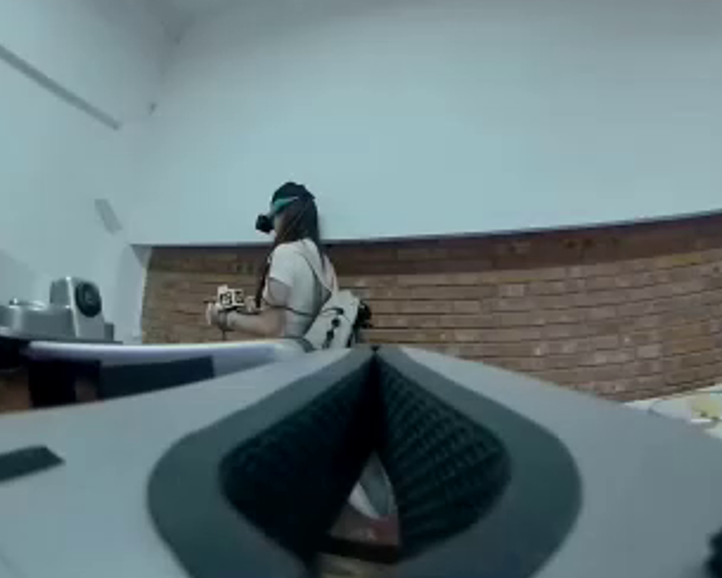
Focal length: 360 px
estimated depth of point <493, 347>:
4.9 ft
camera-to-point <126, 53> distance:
6.0 ft
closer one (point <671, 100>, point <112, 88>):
point <671, 100>
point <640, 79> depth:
3.9 ft
